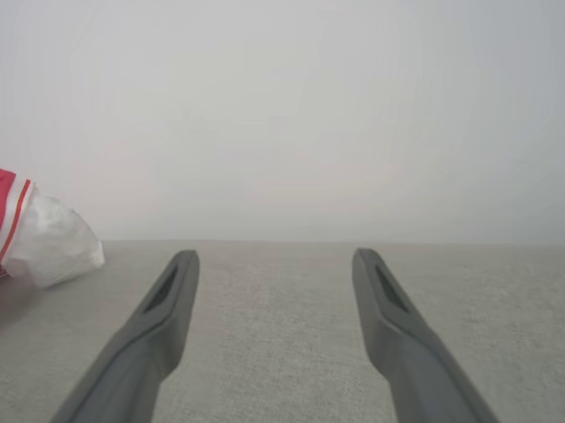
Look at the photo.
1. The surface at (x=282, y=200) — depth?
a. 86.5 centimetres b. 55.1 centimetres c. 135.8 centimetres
b.
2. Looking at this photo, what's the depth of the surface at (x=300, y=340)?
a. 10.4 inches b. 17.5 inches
a.
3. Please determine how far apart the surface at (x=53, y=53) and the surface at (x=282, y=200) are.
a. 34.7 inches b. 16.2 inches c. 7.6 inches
b.
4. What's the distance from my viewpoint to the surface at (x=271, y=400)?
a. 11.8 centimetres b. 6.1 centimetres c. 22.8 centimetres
c.
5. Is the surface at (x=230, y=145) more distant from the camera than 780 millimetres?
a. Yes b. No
b.
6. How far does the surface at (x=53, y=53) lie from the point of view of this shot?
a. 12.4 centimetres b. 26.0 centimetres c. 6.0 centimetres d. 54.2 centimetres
d.
